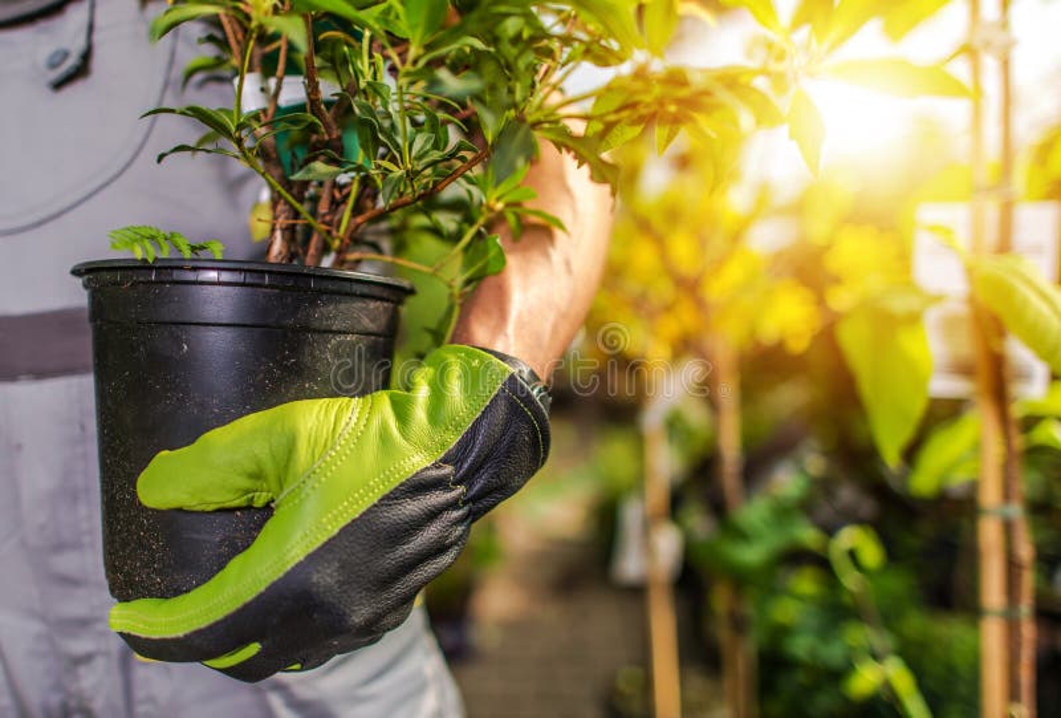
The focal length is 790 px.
**what is distance of the black plastic flower pot to the camera
(A) 23.9 centimeters
(B) 38.2 centimeters
(C) 14.9 centimeters**
(B)

**Depth check: is the green and black gardening glove in front of the point at (288, 242) from the camera's point of view?
(A) Yes
(B) No**
(A)

**Quick check: how far is the pot rim at pixel (232, 272) from the green and black gardening glove at pixel (341, 512)?
(A) 6.7 centimeters
(B) 3.6 centimeters
(C) 23.2 centimeters
(D) 12.4 centimeters**
(D)

**Am I right that the point at (124, 203) is closer to the camera than the point at (386, 445), or not?
(A) Yes
(B) No**
(B)

**the camera and the pot rim less than 17 centimeters apart?
(A) Yes
(B) No**
(B)

**Find the distance between the point at (426, 398) and the camera.
(A) 18.7 centimeters
(B) 27.1 centimeters
(C) 39.2 centimeters**
(C)

